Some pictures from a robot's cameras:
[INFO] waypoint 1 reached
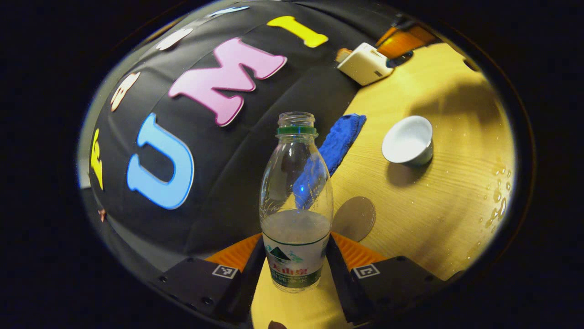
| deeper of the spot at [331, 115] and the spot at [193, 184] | The spot at [331, 115]. |
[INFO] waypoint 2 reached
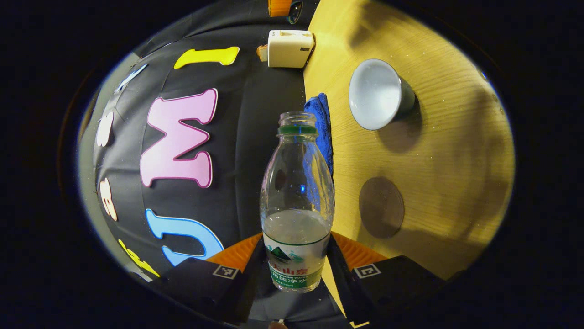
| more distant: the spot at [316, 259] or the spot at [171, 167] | The spot at [171, 167]. |
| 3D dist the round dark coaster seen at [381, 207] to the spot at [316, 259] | 0.126 m. |
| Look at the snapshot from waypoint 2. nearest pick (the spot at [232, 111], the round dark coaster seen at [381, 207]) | The round dark coaster seen at [381, 207]. |
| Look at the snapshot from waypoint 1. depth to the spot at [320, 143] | 0.513 m. |
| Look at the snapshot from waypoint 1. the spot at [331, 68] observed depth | 0.446 m. |
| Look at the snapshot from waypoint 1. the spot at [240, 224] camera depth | 0.501 m. |
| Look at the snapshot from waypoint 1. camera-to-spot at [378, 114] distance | 0.340 m. |
